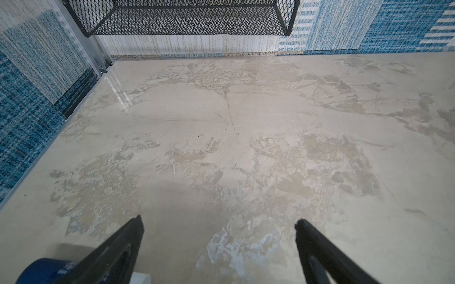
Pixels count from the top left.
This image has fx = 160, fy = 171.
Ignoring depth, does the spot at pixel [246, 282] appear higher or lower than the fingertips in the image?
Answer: lower
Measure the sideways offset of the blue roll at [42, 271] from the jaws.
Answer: 13.5 cm left
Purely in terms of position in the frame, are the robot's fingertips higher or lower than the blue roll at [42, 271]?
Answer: higher
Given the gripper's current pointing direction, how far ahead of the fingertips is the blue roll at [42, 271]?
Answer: ~0.6 cm
